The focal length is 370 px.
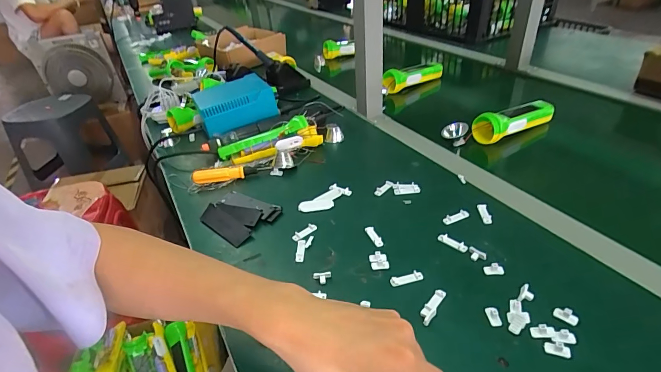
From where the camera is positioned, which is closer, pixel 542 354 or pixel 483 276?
pixel 542 354

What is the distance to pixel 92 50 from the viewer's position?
2.181m

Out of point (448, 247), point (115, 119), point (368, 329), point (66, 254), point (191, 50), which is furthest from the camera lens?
point (115, 119)

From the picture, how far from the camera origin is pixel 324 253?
0.470m

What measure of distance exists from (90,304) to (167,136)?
54.2 cm

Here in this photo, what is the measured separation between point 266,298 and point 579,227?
1.346 feet

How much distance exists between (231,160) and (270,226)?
0.683ft

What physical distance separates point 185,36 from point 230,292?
5.744ft

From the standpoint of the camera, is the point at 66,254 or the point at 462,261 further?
the point at 462,261

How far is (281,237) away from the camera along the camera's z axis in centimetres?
49.6

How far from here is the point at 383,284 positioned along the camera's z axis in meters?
0.419

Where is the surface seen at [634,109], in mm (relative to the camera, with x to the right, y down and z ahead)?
(674, -167, 839)

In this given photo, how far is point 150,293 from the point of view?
31.1 centimetres

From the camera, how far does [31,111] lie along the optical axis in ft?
6.175

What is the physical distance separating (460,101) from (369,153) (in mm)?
851

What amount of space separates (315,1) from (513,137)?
67.86 inches

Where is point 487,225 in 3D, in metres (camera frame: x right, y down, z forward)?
(0.206, 0.053, 0.489)

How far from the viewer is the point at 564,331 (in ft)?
1.134

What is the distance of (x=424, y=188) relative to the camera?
57.2 centimetres

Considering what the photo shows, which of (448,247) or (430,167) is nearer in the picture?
(448,247)

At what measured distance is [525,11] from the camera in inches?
35.79

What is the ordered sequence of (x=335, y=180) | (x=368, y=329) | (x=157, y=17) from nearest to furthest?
(x=368, y=329) → (x=335, y=180) → (x=157, y=17)

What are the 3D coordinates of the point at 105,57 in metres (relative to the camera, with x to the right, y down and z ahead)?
(-1.343, -0.763, 2.219)
